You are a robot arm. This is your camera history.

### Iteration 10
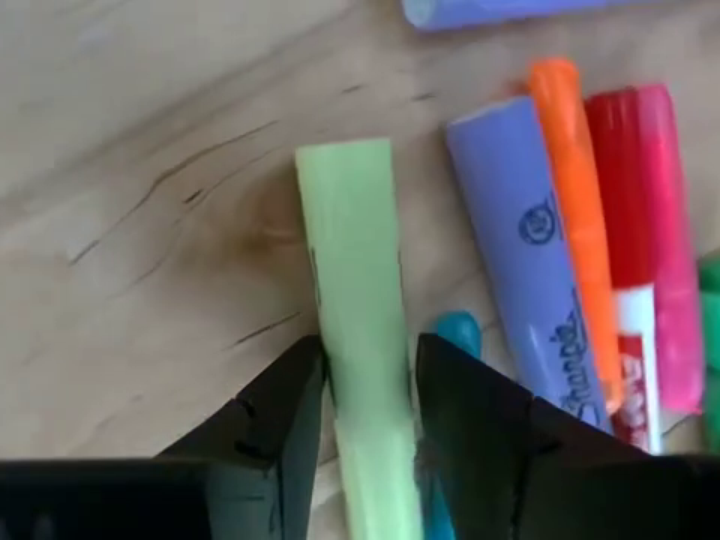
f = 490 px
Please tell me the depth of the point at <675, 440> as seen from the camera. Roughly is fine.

15 centimeters

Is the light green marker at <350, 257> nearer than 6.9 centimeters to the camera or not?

No

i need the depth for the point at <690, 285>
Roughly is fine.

12 centimeters


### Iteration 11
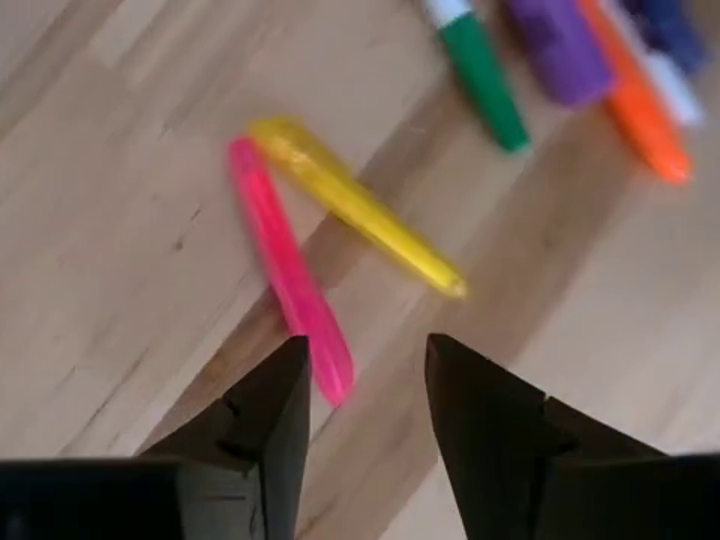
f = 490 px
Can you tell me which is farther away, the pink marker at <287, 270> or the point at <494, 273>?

The point at <494, 273>


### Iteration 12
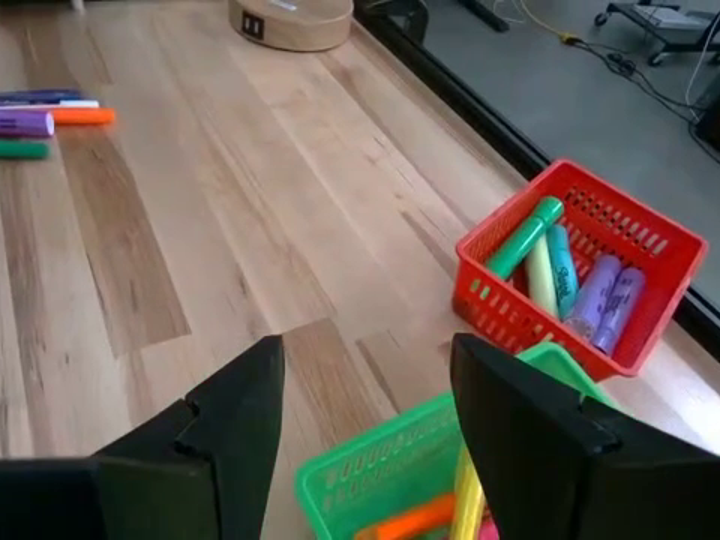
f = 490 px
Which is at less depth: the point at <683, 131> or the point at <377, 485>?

The point at <377, 485>


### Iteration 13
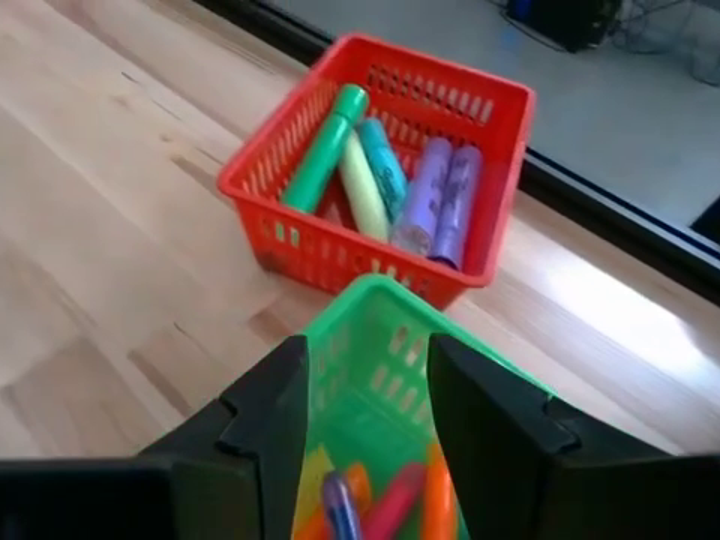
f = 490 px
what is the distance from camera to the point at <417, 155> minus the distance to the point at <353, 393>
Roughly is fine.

10 centimeters

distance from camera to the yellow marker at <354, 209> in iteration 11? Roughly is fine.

15 centimeters

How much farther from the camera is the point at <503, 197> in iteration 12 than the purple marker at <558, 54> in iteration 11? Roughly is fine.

26 centimeters

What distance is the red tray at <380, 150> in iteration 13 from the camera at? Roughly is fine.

28 centimeters

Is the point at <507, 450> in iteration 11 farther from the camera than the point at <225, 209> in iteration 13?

No

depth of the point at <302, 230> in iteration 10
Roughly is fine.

10 centimeters

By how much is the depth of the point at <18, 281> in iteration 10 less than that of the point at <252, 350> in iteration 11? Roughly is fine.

8 centimeters

